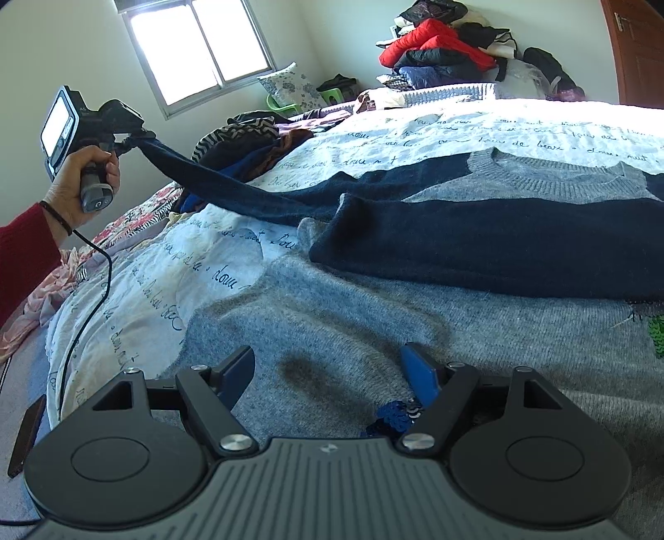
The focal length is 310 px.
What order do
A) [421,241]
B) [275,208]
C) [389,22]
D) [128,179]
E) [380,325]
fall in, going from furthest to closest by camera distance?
1. [389,22]
2. [128,179]
3. [275,208]
4. [421,241]
5. [380,325]

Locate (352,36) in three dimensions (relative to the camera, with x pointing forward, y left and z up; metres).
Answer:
(2.169, -0.212, 2.150)

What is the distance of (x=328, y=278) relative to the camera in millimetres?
210

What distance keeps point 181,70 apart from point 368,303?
2439 millimetres

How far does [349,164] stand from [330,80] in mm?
2596

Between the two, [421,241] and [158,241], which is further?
[158,241]

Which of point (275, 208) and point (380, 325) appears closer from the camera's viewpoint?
point (380, 325)

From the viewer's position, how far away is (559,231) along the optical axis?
0.161 m

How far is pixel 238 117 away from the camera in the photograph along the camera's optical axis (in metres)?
1.116

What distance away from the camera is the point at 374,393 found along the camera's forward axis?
0.131 m

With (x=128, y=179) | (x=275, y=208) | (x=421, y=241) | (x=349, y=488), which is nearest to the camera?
(x=349, y=488)

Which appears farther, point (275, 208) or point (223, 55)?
point (223, 55)

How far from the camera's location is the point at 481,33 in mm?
1302

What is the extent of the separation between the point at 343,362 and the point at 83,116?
0.401 metres

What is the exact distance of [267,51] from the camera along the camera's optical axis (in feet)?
7.028

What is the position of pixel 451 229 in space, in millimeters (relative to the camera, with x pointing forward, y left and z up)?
(213, -90, 35)

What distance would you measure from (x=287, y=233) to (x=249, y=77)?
2452 mm

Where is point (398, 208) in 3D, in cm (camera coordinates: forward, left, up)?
(26.2, -6.0, 5.9)

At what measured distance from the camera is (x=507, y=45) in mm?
1327

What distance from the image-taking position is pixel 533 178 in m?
0.237

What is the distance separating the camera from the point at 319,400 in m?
0.146

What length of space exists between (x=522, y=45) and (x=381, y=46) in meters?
1.067

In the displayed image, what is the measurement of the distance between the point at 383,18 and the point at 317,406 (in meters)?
2.844
